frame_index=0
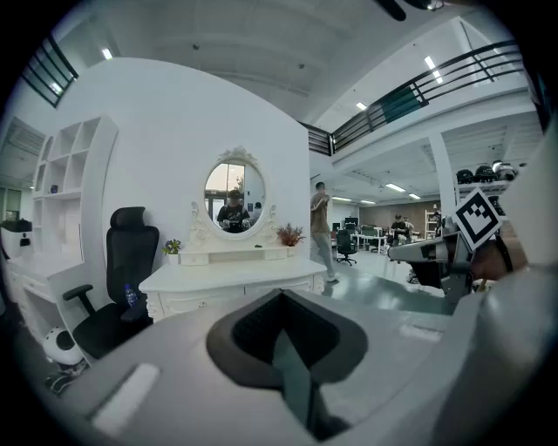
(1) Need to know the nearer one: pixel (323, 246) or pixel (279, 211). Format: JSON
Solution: {"result": "pixel (279, 211)"}
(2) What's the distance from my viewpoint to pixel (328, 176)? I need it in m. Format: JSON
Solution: {"result_m": 3.47}
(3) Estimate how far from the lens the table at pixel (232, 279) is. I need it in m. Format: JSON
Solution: {"result_m": 0.58}
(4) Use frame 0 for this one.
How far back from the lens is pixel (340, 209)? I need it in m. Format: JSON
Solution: {"result_m": 4.77}
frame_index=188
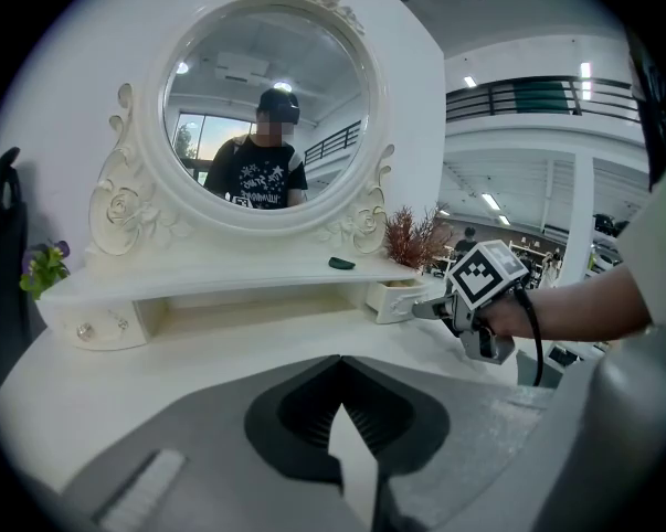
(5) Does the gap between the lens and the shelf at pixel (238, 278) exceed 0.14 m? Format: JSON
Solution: {"result": true}
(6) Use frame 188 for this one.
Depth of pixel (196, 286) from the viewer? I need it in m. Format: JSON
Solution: {"result_m": 0.18}
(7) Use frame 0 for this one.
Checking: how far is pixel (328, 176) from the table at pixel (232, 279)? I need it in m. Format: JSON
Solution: {"result_m": 3.66}
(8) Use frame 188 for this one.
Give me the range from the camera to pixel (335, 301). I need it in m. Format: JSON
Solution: {"result_m": 0.38}
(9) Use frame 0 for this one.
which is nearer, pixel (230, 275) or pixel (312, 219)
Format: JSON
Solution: {"result": "pixel (230, 275)"}
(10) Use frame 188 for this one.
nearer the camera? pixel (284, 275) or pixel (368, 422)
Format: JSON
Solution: {"result": "pixel (368, 422)"}
